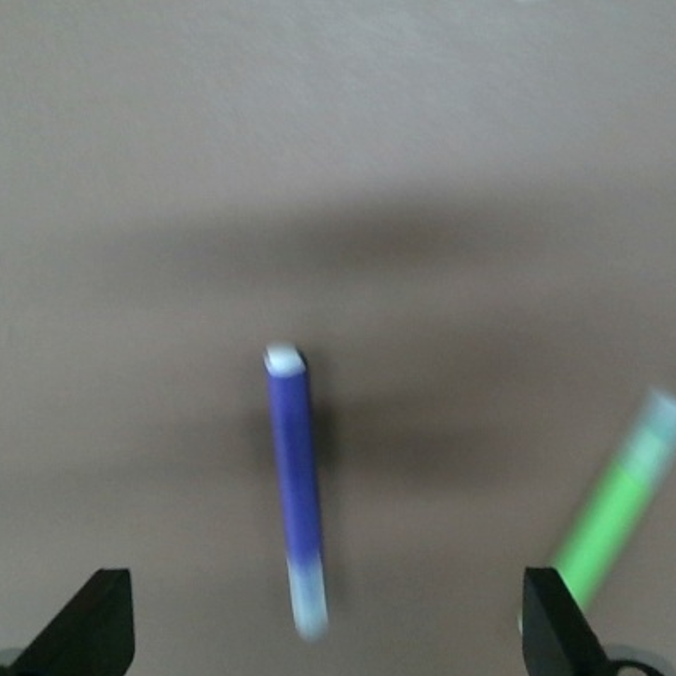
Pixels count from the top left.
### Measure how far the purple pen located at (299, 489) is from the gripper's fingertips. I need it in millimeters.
Something like 118 millimeters.

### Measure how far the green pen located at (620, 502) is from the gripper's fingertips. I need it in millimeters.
Something like 162 millimeters.

